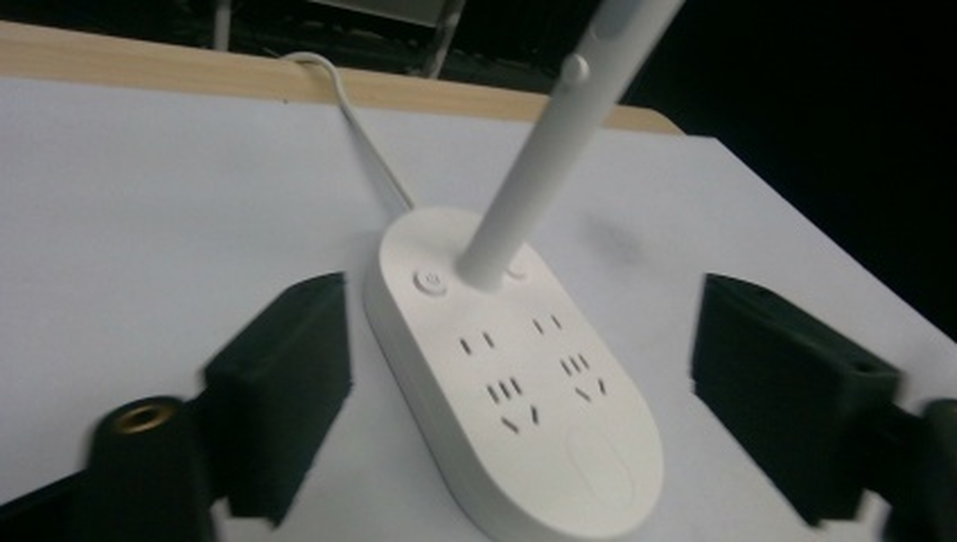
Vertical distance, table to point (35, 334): 0.0 inches
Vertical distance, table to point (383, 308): 0.7 inches
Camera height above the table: 7.4 inches
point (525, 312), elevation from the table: 1.2 inches
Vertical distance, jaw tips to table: 4.6 inches
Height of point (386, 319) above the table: 0.7 inches
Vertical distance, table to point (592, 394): 1.2 inches
